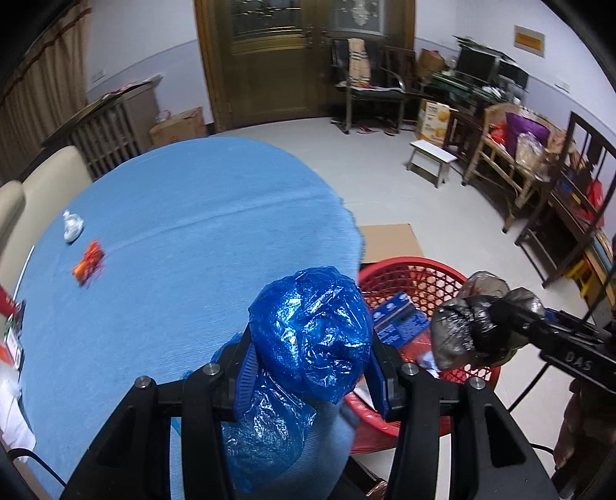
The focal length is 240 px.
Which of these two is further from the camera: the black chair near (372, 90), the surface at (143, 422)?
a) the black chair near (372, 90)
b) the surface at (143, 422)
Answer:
a
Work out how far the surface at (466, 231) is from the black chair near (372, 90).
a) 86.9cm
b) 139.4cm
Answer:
b
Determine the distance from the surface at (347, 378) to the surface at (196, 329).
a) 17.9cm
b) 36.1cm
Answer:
a
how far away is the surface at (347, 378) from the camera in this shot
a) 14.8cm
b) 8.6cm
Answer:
b
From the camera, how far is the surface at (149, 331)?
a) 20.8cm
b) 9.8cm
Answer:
a
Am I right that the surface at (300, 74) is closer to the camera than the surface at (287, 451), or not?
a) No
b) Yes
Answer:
a
